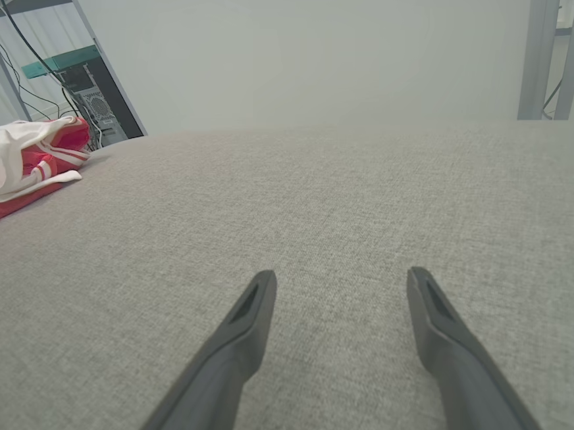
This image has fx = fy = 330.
> Compared with the spot at (357, 134), is the spot at (340, 75) closer to the camera? Return JSON.
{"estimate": false}
> Camera-wise, the spot at (492, 269) or the spot at (468, 34), which is closer? Return JSON.
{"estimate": "spot at (492, 269)"}
> Tell me if the spot at (78, 131) is beyond 60cm from the camera. Return JSON.
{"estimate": false}
> depth from camera for the spot at (180, 315)
(Unit: centimetres) Return JSON.
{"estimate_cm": 13.3}
> depth of the spot at (525, 237)
(Unit: centimetres) Return JSON.
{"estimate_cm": 10.9}
